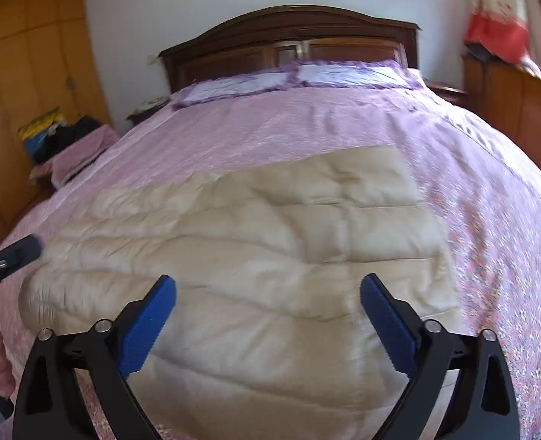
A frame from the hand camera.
| the pink floral bedspread at [306, 132] z-depth (cm) | 51.3 |
